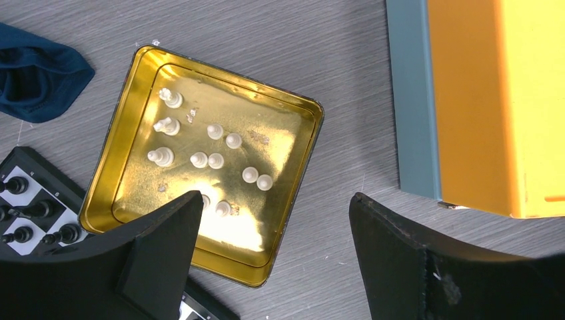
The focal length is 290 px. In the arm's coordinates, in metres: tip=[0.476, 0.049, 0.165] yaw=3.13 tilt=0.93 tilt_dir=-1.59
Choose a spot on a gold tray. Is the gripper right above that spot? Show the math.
Gold tray: pixel (275, 118)
Spot straight below the gripper: (275, 189)
Gap right in the picture ≈ 0.000 m
Gap up in the picture ≈ 0.072 m
Picture right, in the arm's axes = (cos(yaw), sin(yaw)) = (cos(3.13), sin(3.13)) = (-1.000, 0.012)
Picture up, in the arm's axes = (-sin(yaw), cos(yaw)) = (-0.012, -1.000)
Move = gap right * picture right + gap up * picture up = 0.000 * (-1.000, 0.012) + 0.072 * (-0.012, -1.000) = (-0.001, -0.072) m
New position = tip + move = (0.476, 0.049) + (-0.001, -0.072) = (0.475, -0.023) m
Distance to move = sqrt((-0.001)^2 + (-0.072)^2) = 0.072 m
Lined up (within 0.02 m)? 0.072 >= 0.02, so no
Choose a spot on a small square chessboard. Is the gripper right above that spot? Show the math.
Small square chessboard: pixel (42, 197)
Spot straight below the gripper: (275, 189)
Gap right in the picture ≈ -0.227 m
Gap up in the picture ≈ -0.006 m
Picture right, in the arm's axes = (cos(yaw), sin(yaw)) = (cos(3.13), sin(3.13)) = (-1.000, 0.012)
Picture up, in the arm's axes = (-sin(yaw), cos(yaw)) = (-0.012, -1.000)
Move = gap right * picture right + gap up * picture up = -0.227 * (-1.000, 0.012) + (-0.006) * (-0.012, -1.000) = (0.227, 0.003) m
New position = tip + move = (0.476, 0.049) + (0.227, 0.003) = (0.703, 0.052) m
Distance to move = sqrt(0.227^2 + 0.003^2) = 0.227 m
Lined up (within 0.02 m)? 0.227 >= 0.02, so no
